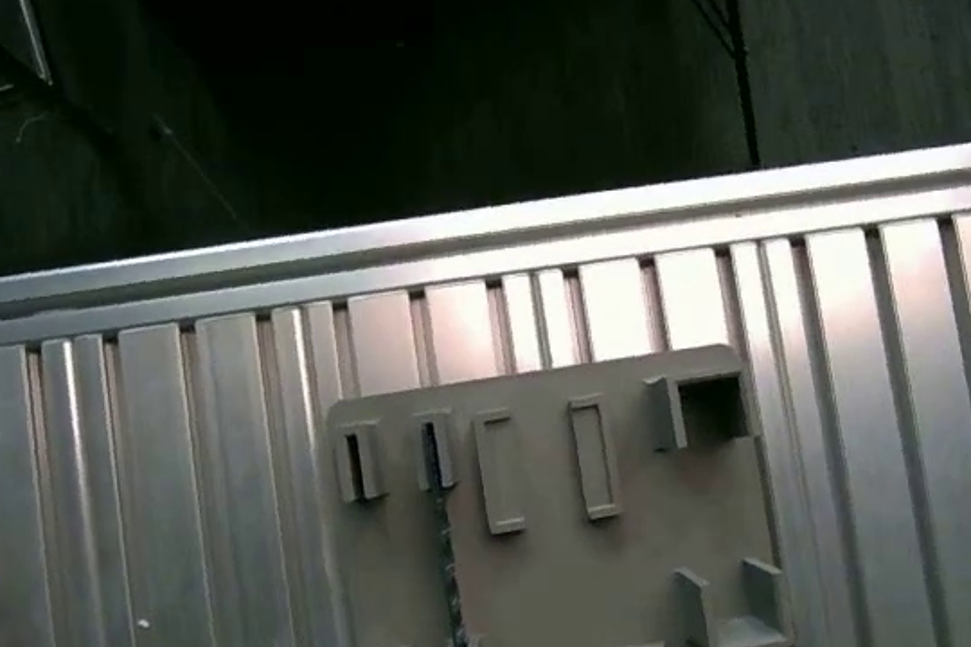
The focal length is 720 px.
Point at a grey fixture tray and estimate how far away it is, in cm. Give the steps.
Position in the image: (610, 516)
Edge pixels: (350, 615), (770, 553)
Size in pixels = sqrt((770 - 350)^2 + (615 - 553)^2) = 425 px
Real size ≈ 20.8 cm
Depth = focal length * real size / size in pixels = 720 * 20.8 / 425 = 35.2 cm
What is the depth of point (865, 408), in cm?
36.0
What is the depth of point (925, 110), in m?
1.197
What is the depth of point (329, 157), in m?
1.176
